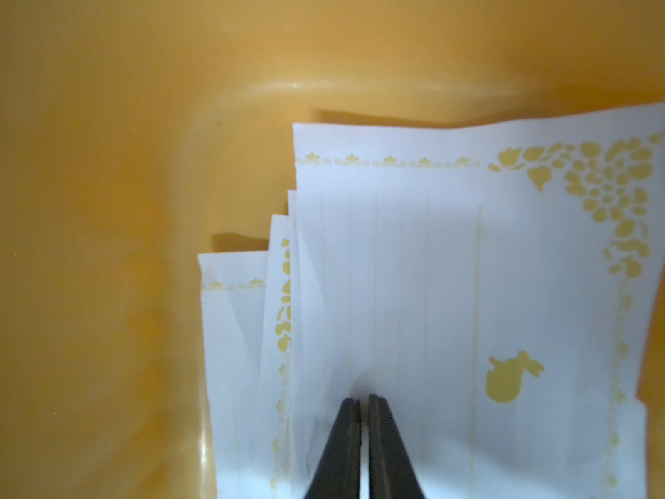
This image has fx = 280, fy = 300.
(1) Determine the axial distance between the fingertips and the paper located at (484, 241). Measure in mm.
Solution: 20 mm
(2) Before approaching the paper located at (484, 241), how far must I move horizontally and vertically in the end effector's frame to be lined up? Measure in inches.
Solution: Right by 1.5 in, up by 2.0 in
